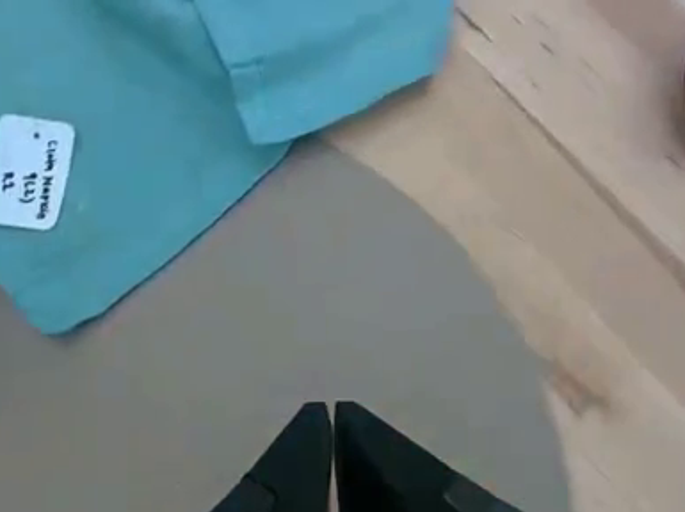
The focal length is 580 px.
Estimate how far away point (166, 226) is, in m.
0.255
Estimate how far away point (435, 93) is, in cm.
26.0
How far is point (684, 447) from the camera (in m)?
0.229
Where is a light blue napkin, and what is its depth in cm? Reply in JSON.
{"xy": [187, 82], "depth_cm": 26.6}
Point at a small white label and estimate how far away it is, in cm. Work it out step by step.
Pixel: (32, 141)
Opposite edges: (21, 226), (37, 119)
Size in pixels = √((37 - 21)² + (226 - 119)²) = 108 px
Actual size ≈ 5.1 cm
Depth = focal length × actual size / size in pixels = 580 × 5.1 / 108 = 27.4 cm
